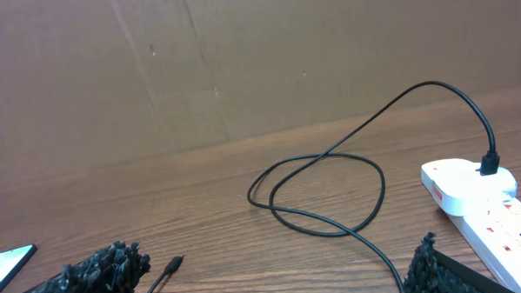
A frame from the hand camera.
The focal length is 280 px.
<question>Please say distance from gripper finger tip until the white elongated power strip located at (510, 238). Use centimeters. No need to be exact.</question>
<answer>26 centimeters.</answer>
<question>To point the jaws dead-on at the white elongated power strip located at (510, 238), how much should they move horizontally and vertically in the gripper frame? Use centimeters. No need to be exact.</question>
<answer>21 centimeters right, 10 centimeters down.</answer>
